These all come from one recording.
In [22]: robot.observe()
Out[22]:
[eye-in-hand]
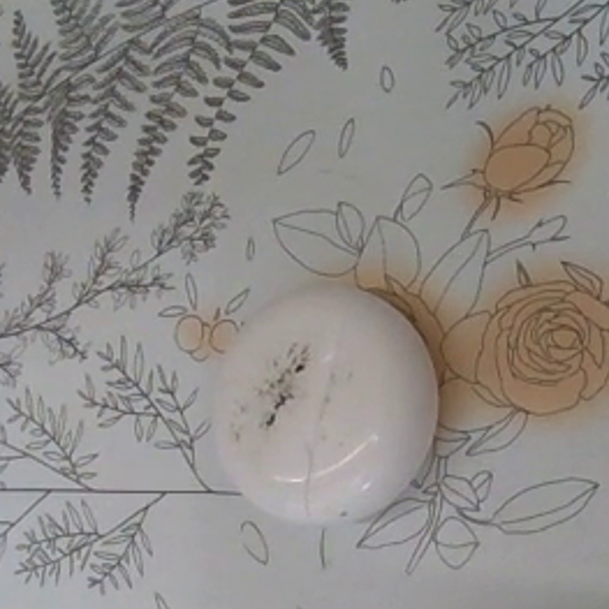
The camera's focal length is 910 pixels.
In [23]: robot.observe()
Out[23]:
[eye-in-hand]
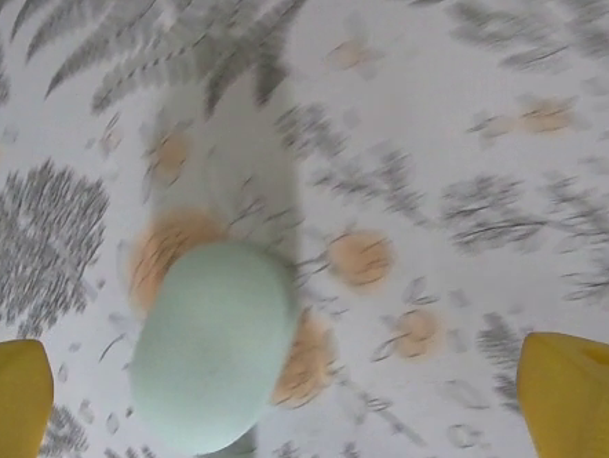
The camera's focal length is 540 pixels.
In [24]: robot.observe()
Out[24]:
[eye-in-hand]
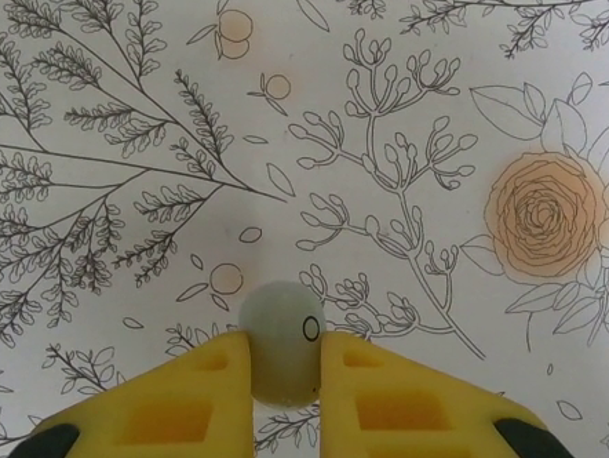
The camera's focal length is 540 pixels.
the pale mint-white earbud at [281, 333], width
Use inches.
About 0.5 inches, judging by the image.
